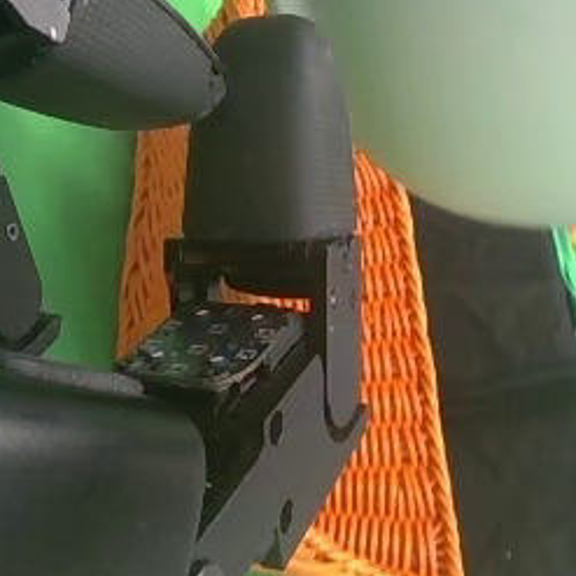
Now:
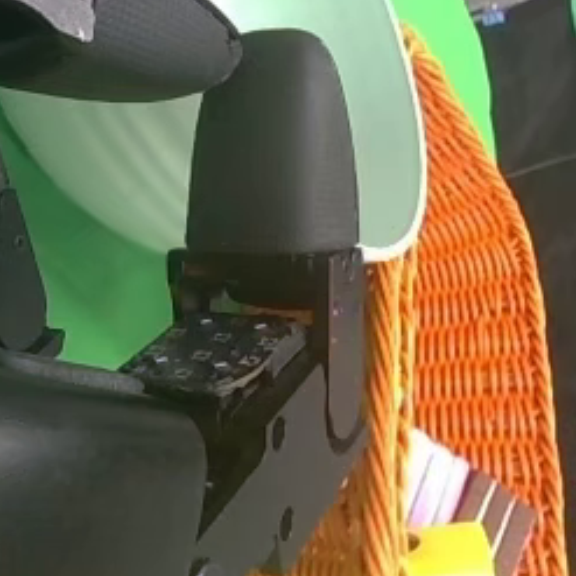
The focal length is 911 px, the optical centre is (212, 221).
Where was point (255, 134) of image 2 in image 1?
moved
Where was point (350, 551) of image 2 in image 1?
hidden
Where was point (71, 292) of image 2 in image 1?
out of view
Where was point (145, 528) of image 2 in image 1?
on the gripper
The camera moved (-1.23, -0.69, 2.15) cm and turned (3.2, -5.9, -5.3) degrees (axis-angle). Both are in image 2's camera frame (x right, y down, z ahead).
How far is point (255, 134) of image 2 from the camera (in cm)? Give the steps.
Same point in image 1: it moved, so can't triangulate
Depth ≈ 12.1 cm
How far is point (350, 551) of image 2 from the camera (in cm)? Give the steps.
Same point in image 1: hidden, so can't triangulate
Depth ≈ 27.2 cm
